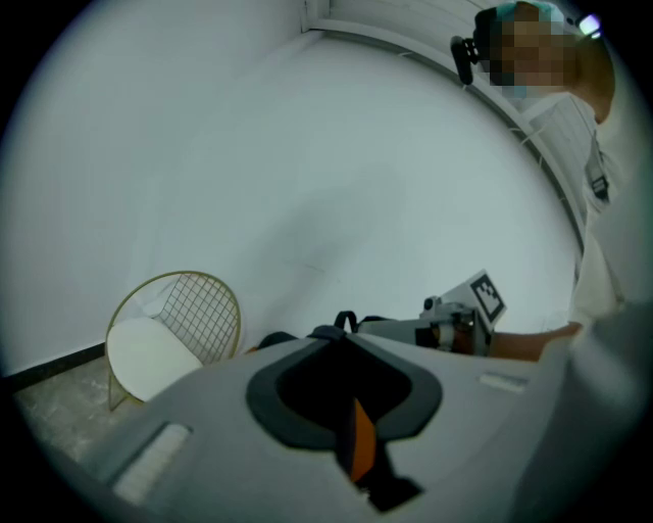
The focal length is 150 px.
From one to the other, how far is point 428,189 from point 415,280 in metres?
0.46

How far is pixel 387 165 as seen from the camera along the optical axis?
663 mm

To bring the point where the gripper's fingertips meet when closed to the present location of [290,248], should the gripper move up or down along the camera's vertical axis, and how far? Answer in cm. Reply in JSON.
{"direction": "up", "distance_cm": 10.2}

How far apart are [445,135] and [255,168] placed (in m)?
1.15

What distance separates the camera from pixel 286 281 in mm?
618

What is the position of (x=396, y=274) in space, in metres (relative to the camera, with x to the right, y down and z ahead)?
(0.286, 0.061, 0.643)

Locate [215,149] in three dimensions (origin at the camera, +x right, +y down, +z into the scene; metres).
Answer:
(-0.604, -0.581, 0.590)

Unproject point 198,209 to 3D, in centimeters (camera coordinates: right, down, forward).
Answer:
(-63.6, -24.3, 58.5)

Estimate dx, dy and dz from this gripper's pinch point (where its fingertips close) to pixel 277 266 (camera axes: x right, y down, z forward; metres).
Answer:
(-0.232, -0.030, 0.508)

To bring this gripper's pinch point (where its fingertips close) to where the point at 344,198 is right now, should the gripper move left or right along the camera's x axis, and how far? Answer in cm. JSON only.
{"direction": "right", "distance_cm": 5.1}

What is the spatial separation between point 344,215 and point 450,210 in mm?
568

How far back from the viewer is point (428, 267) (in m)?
0.65

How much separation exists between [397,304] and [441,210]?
520 mm

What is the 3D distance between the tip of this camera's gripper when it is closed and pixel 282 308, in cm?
56.4

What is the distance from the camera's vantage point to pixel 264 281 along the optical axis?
611mm

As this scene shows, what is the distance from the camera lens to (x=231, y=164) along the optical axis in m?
0.60

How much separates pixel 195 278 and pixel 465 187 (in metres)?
1.51

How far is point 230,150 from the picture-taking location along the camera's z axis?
0.60 metres

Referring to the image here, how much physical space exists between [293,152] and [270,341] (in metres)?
0.85

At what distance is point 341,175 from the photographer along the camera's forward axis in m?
0.65

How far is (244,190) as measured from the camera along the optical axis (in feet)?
2.01

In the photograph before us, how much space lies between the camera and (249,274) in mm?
607
